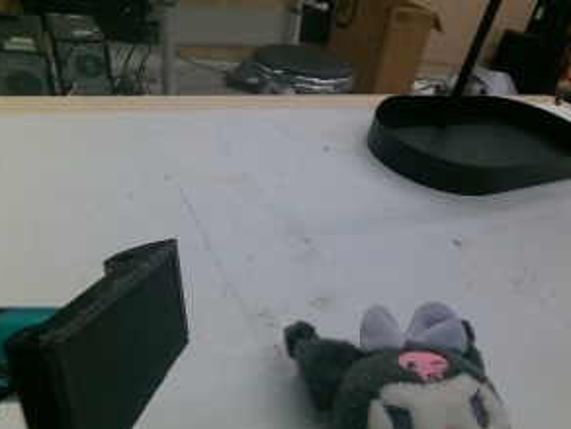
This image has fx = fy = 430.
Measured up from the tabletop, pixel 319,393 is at 1.1 inches.
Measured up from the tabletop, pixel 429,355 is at 1.9 inches.
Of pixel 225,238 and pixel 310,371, pixel 310,371 is higher.
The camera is 7.0 inches above the tabletop.
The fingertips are 4.2 inches off the tabletop.
